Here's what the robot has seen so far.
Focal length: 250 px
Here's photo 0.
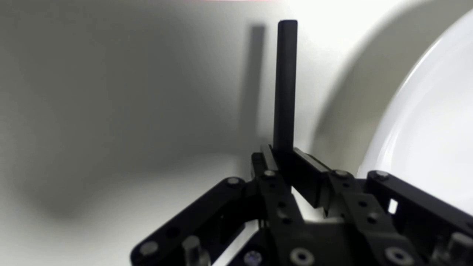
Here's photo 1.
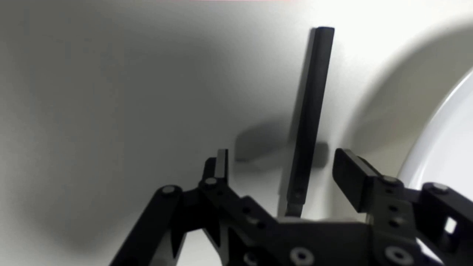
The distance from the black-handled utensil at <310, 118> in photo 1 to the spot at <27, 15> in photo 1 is 17.0 cm.
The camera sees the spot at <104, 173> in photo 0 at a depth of 17.9 cm.
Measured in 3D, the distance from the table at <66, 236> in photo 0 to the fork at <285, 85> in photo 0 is 19.6 cm.
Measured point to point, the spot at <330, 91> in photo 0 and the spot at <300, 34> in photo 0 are 4.4 cm apart.
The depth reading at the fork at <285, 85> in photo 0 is 14.4 cm.
